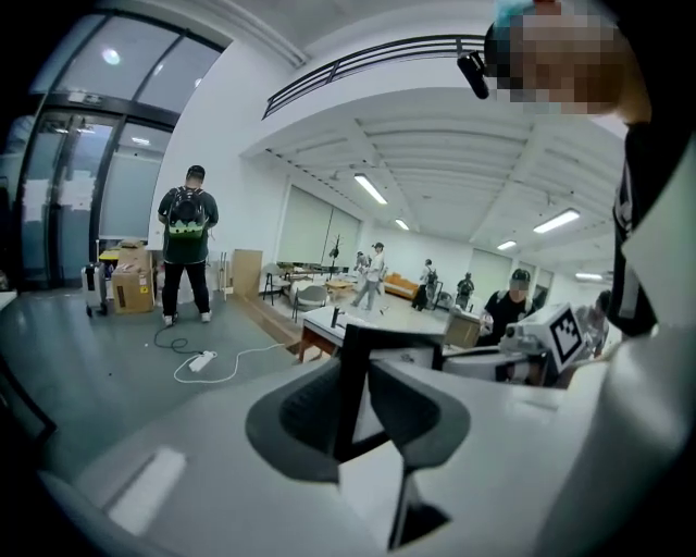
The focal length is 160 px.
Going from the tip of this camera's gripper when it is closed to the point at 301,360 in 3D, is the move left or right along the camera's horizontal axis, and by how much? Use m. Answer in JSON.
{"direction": "left", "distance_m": 0.506}

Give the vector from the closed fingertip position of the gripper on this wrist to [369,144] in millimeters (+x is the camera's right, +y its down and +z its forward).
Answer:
(200, -1875, 1738)

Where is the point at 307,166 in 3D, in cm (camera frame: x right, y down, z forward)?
(-97.5, -235.1, 299.0)

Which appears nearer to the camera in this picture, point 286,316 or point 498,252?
point 286,316

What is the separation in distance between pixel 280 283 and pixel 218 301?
1.27 m

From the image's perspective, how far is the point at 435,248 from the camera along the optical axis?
5.34 metres

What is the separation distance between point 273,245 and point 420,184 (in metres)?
3.24

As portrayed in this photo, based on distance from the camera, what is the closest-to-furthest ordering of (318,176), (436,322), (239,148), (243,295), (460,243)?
(239,148) < (243,295) < (318,176) < (436,322) < (460,243)

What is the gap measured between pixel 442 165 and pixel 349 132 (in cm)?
139.8

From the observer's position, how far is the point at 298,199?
3.61 meters

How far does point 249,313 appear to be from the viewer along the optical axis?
2.07m

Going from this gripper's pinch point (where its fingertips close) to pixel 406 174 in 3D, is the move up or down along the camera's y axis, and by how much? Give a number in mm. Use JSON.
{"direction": "up", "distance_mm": 1879}

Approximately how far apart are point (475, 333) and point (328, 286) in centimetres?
336.6

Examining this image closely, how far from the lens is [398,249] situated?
5.94 meters

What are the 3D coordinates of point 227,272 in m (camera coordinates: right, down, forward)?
(-2.287, -0.117, 2.562)

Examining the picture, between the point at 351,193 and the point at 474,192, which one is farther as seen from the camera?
the point at 351,193

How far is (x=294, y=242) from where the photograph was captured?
3886 mm

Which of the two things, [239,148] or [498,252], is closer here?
[239,148]

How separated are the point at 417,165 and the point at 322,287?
239.5 centimetres

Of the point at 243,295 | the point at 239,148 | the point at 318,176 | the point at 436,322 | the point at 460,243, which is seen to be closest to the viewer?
the point at 239,148

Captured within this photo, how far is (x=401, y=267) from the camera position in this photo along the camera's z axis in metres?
5.97

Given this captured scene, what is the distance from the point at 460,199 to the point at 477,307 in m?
3.75

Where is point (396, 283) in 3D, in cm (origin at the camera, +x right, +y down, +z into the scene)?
(161.3, 17.0, 609.7)

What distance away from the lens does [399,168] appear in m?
2.30

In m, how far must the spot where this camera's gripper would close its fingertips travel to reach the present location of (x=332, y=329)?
1.20

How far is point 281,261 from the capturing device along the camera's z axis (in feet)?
12.14

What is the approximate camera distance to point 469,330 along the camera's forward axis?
2643 mm
